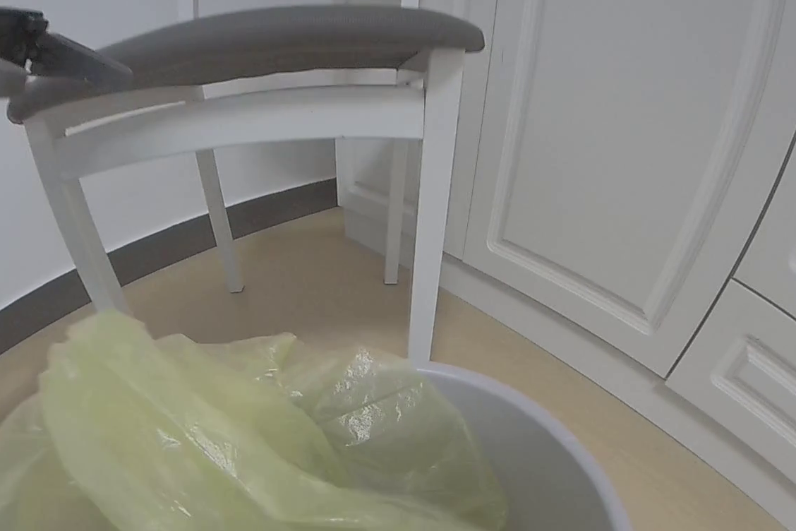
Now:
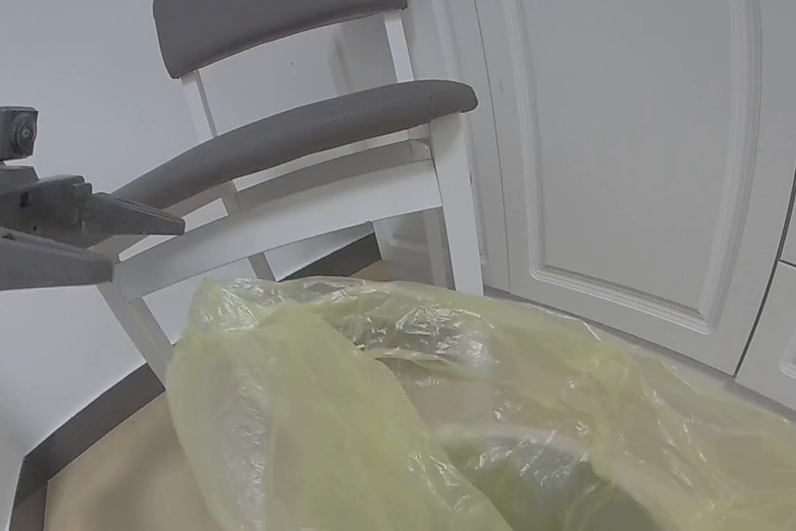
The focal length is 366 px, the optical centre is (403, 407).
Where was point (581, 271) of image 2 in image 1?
[537, 252]
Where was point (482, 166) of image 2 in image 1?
[461, 128]
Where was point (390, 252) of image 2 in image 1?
[348, 199]
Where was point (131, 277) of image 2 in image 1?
[72, 155]
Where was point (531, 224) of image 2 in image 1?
[497, 196]
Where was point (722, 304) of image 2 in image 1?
[667, 310]
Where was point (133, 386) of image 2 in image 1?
[55, 294]
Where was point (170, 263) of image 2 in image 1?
[114, 144]
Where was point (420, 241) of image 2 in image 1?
[383, 192]
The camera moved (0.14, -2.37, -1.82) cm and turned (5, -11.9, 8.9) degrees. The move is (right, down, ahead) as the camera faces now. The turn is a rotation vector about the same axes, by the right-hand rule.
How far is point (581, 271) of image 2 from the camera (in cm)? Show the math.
Same point in image 1: (537, 252)
Lens distortion: too large to triangulate
Depth ≈ 51.0 cm
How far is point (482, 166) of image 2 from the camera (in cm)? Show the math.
Same point in image 1: (461, 128)
Lens distortion: too large to triangulate
Depth ≈ 52.1 cm
